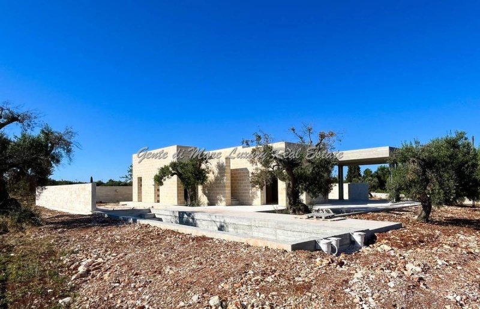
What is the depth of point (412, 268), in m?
5.44
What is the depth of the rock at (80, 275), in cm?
587.5
